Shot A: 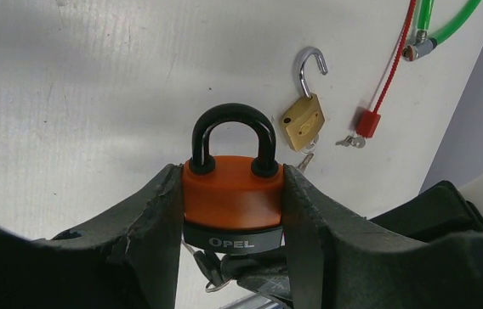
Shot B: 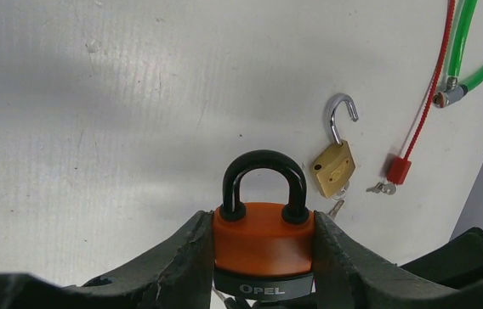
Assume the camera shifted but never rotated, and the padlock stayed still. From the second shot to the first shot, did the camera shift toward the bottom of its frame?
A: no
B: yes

B

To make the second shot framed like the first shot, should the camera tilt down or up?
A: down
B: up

A

